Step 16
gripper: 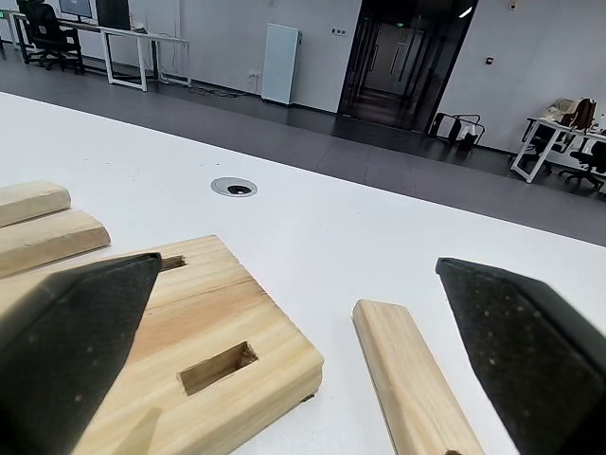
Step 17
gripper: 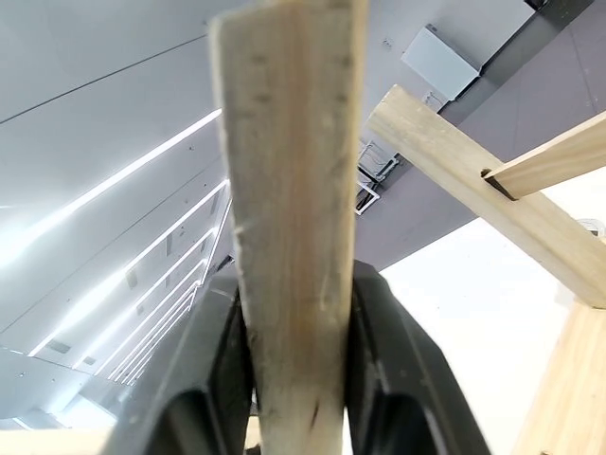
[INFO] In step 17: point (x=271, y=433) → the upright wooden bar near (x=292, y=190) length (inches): 2.4
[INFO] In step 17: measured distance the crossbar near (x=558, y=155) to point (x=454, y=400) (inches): 8.4
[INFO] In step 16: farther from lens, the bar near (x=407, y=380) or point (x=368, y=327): point (x=368, y=327)
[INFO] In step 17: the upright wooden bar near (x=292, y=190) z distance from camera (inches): 2.1
